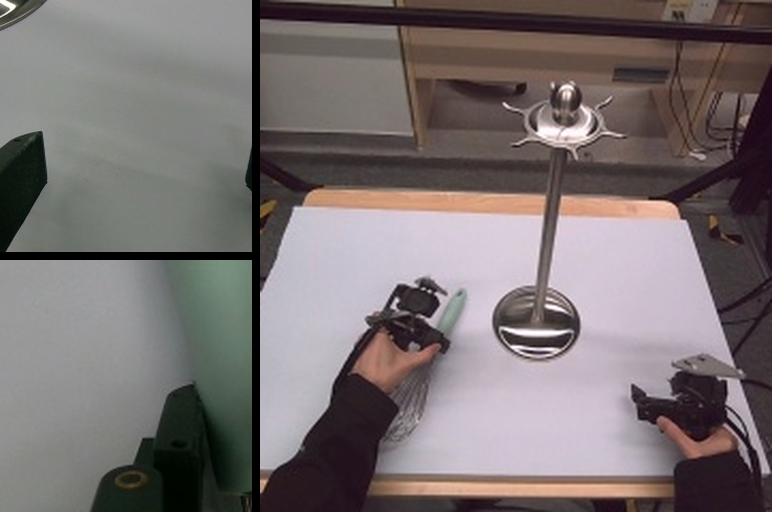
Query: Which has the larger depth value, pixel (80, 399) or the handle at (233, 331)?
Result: pixel (80, 399)
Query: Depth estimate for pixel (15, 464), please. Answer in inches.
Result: 4.4 inches
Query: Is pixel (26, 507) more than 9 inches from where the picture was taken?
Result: no
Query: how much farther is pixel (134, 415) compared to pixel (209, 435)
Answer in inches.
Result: 1.1 inches
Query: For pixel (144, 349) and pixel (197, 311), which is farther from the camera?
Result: pixel (144, 349)
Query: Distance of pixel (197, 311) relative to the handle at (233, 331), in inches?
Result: 0.4 inches
